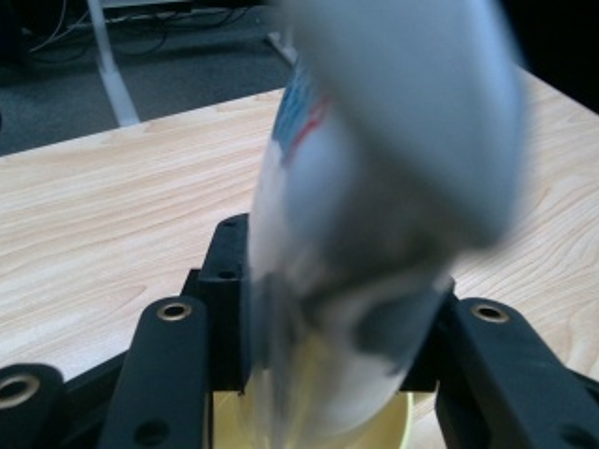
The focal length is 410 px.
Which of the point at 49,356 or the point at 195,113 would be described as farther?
the point at 195,113

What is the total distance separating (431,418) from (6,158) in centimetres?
37.7

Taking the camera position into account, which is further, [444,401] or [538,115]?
[538,115]

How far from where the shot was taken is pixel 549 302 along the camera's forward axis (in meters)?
0.312

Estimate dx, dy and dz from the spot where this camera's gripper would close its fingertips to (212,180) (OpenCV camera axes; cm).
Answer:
(-7.5, -4.5, 22.9)

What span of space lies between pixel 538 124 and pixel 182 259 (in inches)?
16.16

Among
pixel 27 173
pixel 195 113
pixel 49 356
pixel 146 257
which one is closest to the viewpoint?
pixel 49 356

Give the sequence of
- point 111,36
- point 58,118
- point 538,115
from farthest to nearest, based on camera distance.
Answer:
point 111,36 > point 58,118 > point 538,115

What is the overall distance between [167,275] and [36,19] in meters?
1.745

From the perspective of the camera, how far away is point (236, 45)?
180.7 cm

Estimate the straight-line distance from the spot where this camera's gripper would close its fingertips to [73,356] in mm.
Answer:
196

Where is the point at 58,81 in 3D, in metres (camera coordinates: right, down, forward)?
(-0.903, -0.538, 1.452)

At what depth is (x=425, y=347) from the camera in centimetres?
8.4

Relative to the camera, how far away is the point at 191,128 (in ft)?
1.256

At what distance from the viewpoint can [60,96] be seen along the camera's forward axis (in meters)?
1.399

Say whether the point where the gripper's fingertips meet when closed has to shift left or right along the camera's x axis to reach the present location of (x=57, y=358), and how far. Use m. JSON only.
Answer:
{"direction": "left", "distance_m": 0.146}

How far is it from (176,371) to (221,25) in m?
2.115

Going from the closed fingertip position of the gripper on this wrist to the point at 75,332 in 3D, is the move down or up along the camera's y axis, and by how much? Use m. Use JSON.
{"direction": "down", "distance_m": 0.060}

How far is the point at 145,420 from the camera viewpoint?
0.158 ft

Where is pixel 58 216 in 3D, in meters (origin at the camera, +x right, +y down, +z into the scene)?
(-0.184, -0.006, 0.296)

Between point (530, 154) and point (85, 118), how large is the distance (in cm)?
136.7

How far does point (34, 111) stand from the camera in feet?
4.376

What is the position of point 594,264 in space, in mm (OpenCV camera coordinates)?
(235, 32, 342)

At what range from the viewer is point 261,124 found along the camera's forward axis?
0.400m

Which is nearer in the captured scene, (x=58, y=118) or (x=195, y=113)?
(x=195, y=113)

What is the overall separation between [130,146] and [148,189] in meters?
0.057

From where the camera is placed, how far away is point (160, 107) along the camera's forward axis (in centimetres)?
144.7
